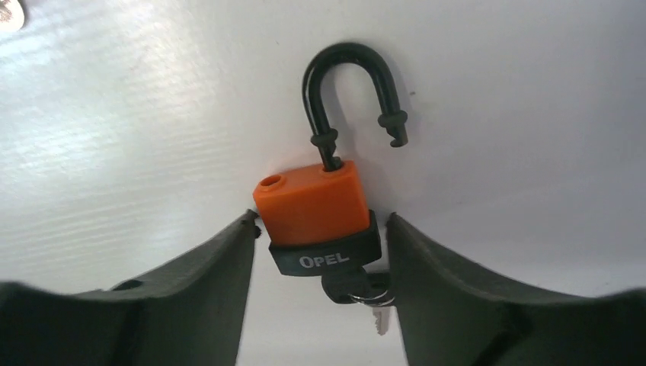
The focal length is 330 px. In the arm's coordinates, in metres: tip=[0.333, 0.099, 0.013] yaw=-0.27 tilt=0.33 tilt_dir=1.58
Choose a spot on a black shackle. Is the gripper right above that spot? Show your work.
Black shackle: at (355, 53)
Where the gripper would land: (322, 220)
Offset right in the image ≈ 0.011 m
Offset up in the image ≈ 0.073 m
Image right, in the arm's axes = (cos(yaw), sin(yaw)) = (cos(-0.27), sin(-0.27)) = (0.964, -0.267)
Image up, in the arm's axes = (-sin(yaw), cos(yaw)) = (0.267, 0.964)
Move = offset right · image right + offset up · image up = 0.011 · (0.964, -0.267) + 0.073 · (0.267, 0.964) = (0.030, 0.067) m
Target = tip + move = (0.333, 0.099) + (0.030, 0.067) = (0.363, 0.166) m
Length of the move = √(0.030² + 0.067²) = 0.073 m
Lined up (within 0.02 m)? 0.073 ≥ 0.02, so no
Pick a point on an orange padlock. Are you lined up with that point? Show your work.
Orange padlock: at (317, 216)
Where the gripper would land: (322, 220)
Offset right in the image ≈ -0.001 m
Offset up in the image ≈ 0.013 m
Image right, in the arm's axes = (cos(yaw), sin(yaw)) = (cos(-0.27), sin(-0.27)) = (0.964, -0.267)
Image up, in the arm's axes = (-sin(yaw), cos(yaw)) = (0.267, 0.964)
Move = offset right · image right + offset up · image up = -0.001 · (0.964, -0.267) + 0.013 · (0.267, 0.964) = (0.003, 0.013) m
Target = tip + move = (0.333, 0.099) + (0.003, 0.013) = (0.336, 0.112) m
Length of the move = √(0.003² + 0.013²) = 0.013 m
Lined up (within 0.02 m)? 0.013 < 0.02, so yes
